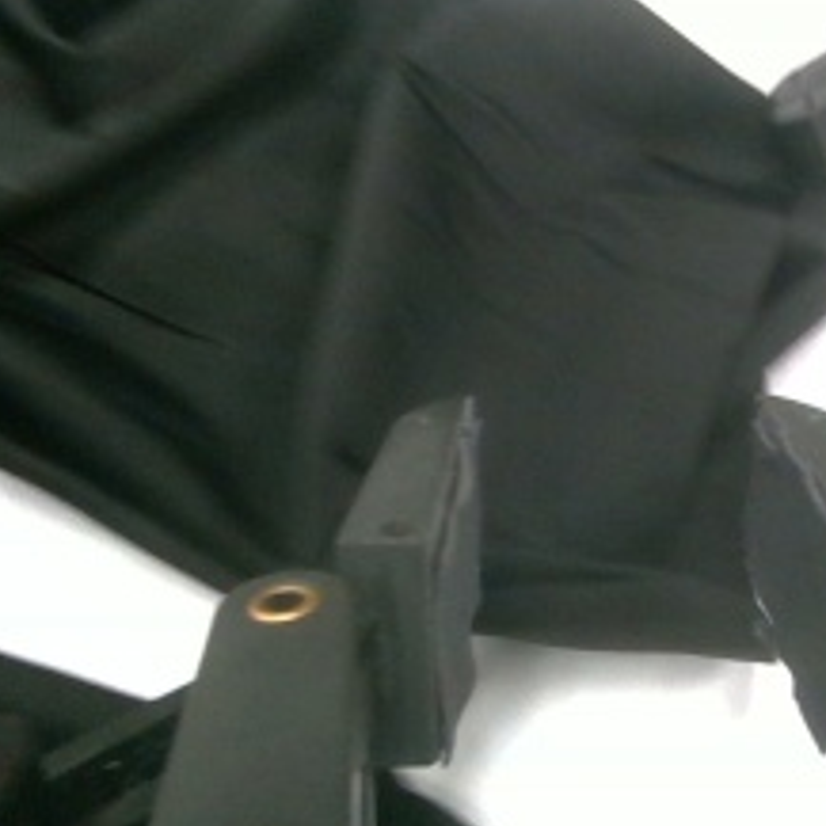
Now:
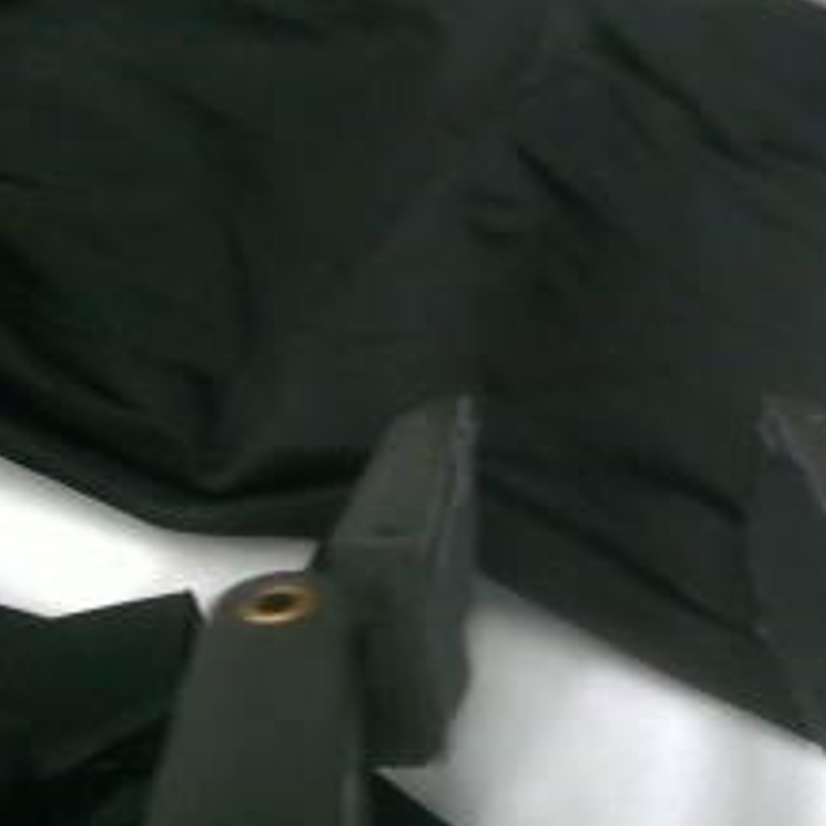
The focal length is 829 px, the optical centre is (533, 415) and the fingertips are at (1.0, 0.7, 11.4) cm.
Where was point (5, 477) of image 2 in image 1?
[146, 568]
